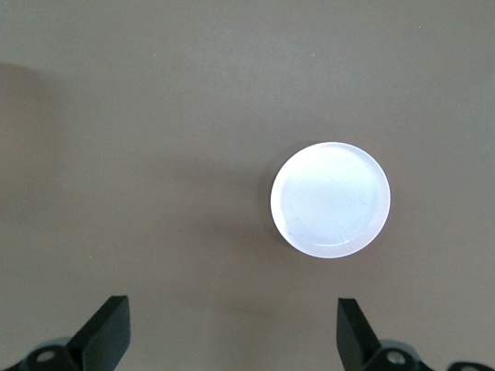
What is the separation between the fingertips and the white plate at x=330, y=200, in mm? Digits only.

420

